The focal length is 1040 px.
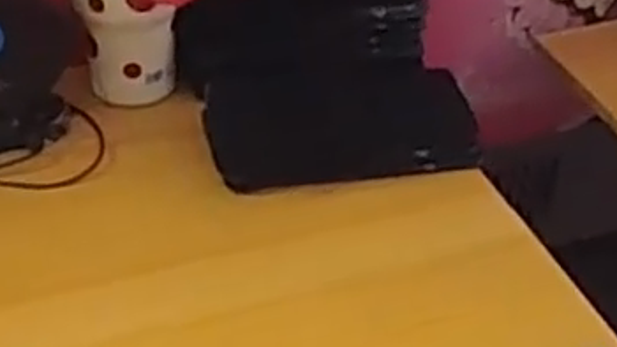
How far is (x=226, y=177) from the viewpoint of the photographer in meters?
0.77

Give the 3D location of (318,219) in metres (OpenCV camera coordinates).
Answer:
(0.007, 0.031, 0.700)

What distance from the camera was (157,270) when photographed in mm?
680

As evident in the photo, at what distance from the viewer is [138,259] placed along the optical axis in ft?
2.25

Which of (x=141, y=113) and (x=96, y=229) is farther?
(x=141, y=113)

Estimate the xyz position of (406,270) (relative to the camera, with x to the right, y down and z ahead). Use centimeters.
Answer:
(6.3, 6.3, 66.8)

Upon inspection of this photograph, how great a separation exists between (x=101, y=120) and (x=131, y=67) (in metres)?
0.05

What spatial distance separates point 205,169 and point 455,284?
0.21 meters

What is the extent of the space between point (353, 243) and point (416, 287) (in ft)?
0.17

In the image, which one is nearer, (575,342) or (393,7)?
(575,342)

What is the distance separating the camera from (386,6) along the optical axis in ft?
2.90

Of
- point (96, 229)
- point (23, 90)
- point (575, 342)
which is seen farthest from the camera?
point (23, 90)

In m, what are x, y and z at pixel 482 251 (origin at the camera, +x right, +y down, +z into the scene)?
(0.112, 0.050, 0.668)

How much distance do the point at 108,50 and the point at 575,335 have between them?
0.42m

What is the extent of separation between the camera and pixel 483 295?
2.146ft

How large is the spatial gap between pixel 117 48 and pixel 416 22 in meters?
0.26

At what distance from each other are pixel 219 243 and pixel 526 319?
0.21 meters

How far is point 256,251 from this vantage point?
68.8 centimetres

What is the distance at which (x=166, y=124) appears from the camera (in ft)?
2.74

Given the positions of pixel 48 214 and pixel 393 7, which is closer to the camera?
pixel 48 214

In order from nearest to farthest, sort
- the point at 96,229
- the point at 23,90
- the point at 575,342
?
the point at 575,342 → the point at 96,229 → the point at 23,90

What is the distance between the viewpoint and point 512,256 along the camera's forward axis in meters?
0.67

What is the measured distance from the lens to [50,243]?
27.20 inches
